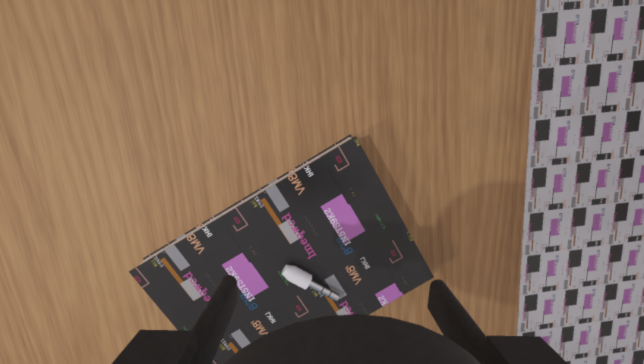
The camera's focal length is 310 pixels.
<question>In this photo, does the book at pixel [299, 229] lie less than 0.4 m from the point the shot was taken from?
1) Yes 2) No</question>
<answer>1) Yes</answer>
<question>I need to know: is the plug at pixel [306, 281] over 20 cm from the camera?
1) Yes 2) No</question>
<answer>1) Yes</answer>
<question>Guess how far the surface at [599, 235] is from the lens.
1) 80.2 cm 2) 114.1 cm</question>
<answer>2) 114.1 cm</answer>
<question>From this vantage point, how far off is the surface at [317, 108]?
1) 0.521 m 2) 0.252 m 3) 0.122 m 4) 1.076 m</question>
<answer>2) 0.252 m</answer>
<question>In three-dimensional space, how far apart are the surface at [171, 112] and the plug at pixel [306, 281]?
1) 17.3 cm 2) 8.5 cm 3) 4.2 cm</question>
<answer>1) 17.3 cm</answer>
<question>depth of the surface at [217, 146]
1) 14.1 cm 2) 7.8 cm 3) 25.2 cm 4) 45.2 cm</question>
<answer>3) 25.2 cm</answer>
